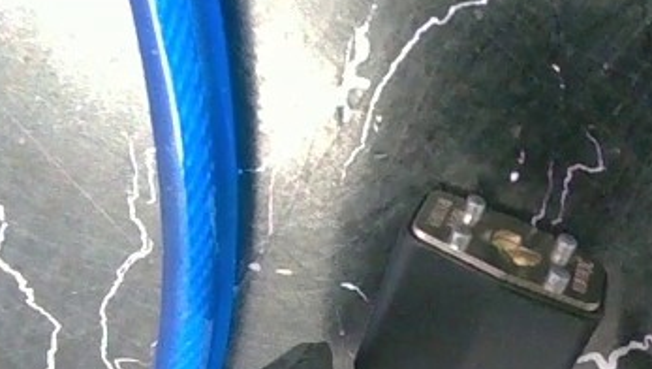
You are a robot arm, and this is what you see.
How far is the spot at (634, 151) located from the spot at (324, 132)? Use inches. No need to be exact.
about 2 in
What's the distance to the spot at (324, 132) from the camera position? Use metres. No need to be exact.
about 0.14 m
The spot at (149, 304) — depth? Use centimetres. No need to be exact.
about 16 cm
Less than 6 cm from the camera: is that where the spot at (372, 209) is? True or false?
false
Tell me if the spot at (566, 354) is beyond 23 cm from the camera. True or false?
false
